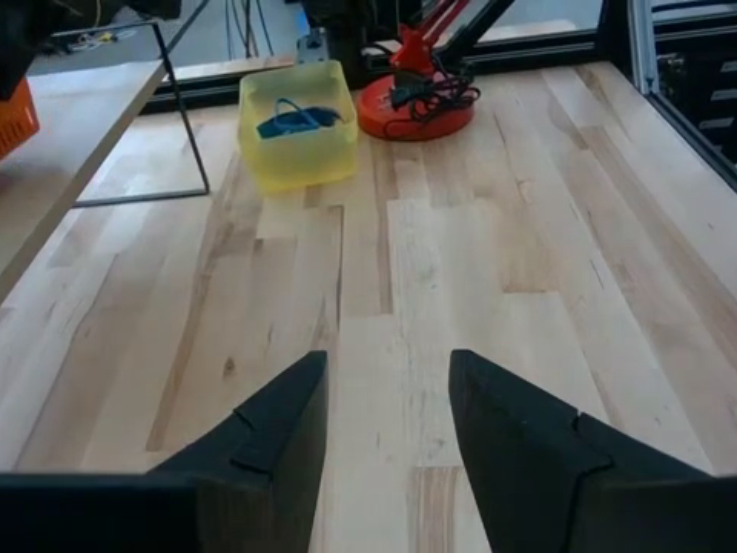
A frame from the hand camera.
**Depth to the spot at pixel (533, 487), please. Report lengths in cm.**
7.1 centimeters.

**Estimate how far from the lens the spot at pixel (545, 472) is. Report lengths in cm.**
6.8 centimeters.

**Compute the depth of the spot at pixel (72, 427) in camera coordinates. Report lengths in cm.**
34.8 centimeters.

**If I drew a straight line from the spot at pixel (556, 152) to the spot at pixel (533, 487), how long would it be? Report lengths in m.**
0.535 meters.

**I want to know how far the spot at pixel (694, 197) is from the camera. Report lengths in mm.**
473 millimeters.

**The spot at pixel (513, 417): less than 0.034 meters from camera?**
No.

